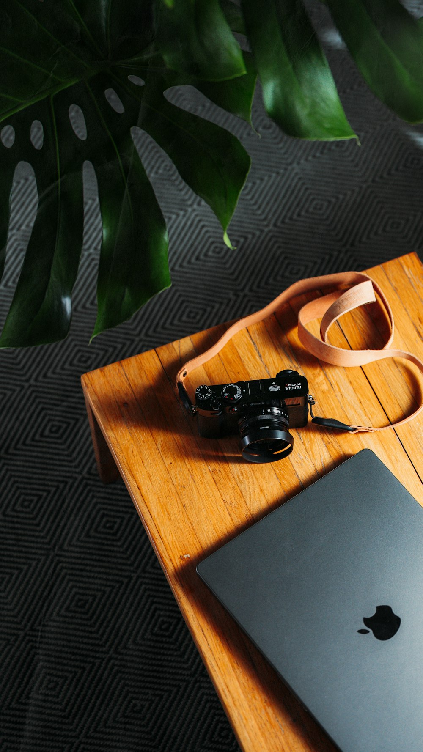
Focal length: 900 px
(1) Give your best guess for how wide the black camera near (256, 413) is.
[A] 0.080 metres
[B] 0.119 metres
Solution: B
(2) open gripper how much for the camera lens?
[A] 0.060 metres
[B] 0.123 metres
Solution: A
(3) For this image, determine the depth of the black camera near (256, 413).
[A] 0.968 metres
[B] 2.036 metres
Solution: A
(4) Need to know the nearer one: the camera lens or the wooden table leg.
[A] the wooden table leg
[B] the camera lens
Solution: B
